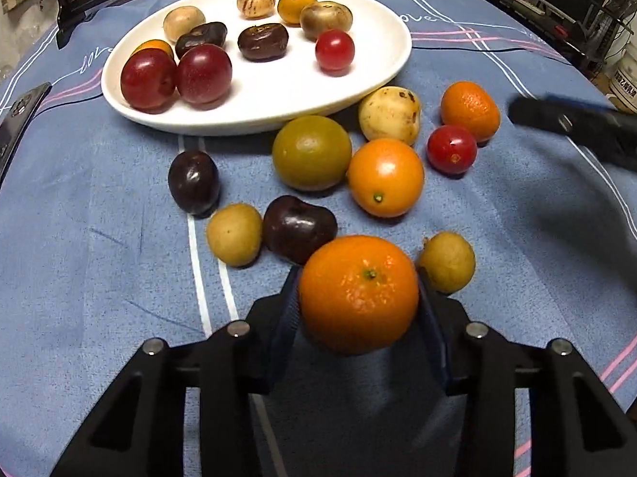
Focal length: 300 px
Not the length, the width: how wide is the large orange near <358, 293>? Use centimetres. 4.2
